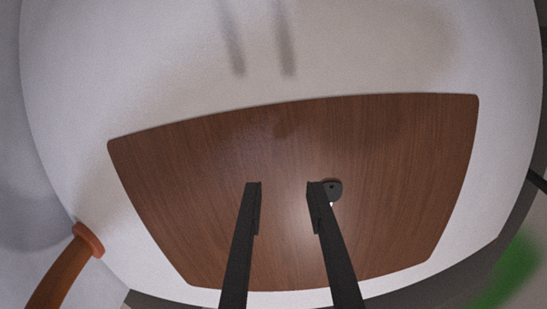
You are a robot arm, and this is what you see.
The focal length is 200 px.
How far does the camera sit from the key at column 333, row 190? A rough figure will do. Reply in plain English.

Close to 16 cm.

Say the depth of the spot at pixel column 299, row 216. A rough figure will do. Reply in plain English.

Roughly 18 cm.

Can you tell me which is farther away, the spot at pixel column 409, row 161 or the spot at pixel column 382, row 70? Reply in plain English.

I think the spot at pixel column 409, row 161.

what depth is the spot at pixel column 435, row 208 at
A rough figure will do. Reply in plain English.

Roughly 17 cm.

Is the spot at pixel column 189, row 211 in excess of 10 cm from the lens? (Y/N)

Y.

